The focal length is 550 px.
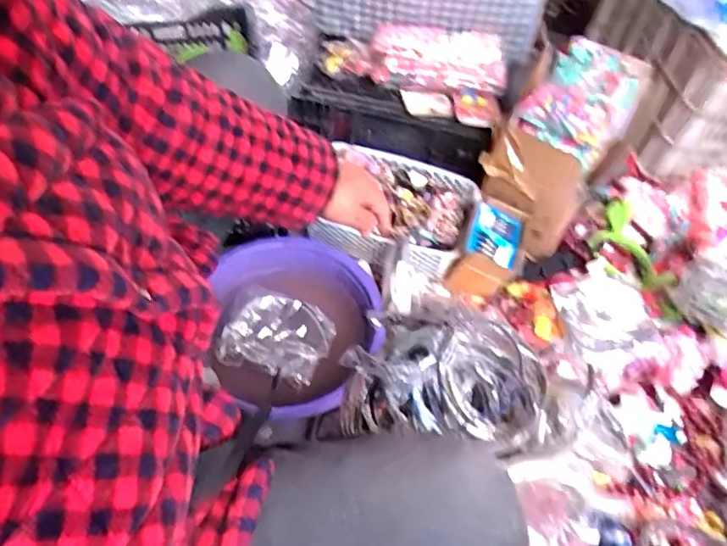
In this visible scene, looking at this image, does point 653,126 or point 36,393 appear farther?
point 653,126

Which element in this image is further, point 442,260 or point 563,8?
point 563,8

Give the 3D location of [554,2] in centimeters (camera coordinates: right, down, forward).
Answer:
(55.9, -78.9, 160.4)

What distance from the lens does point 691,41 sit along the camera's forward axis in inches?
40.46

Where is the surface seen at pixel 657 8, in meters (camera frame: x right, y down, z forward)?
(0.577, -0.521, 1.079)

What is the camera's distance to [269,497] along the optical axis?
1.123 feet

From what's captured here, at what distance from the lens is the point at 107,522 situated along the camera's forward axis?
211 millimetres

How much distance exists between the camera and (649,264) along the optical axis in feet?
3.469

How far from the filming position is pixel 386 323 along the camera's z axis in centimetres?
83.1

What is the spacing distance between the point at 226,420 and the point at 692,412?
796mm

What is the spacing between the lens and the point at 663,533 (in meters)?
0.744

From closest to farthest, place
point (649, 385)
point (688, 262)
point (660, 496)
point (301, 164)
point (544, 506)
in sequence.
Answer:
point (301, 164) < point (544, 506) < point (660, 496) < point (649, 385) < point (688, 262)

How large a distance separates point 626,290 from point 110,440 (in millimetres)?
905

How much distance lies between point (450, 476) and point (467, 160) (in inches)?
29.67

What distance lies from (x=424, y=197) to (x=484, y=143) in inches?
5.47

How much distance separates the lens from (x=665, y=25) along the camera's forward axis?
109.3 centimetres

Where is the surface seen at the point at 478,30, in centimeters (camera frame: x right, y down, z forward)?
(22.2, -47.0, 106.3)

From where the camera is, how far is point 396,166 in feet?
3.473

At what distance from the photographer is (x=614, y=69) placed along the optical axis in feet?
3.023

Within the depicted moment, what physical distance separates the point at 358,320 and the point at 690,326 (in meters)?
0.565

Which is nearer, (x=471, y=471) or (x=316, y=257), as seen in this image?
(x=471, y=471)

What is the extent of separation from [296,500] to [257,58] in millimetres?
934

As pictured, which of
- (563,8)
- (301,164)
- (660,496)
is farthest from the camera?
(563,8)
